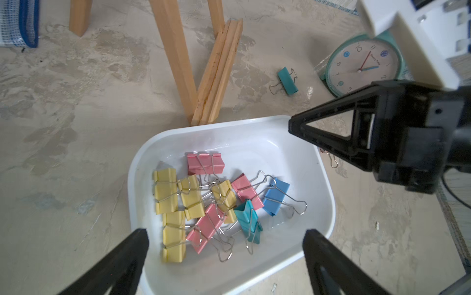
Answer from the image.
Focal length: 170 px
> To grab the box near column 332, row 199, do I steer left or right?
right
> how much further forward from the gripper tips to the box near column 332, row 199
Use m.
0.105 meters
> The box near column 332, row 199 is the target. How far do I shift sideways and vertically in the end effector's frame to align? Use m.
0.142 meters right and 0.077 meters down
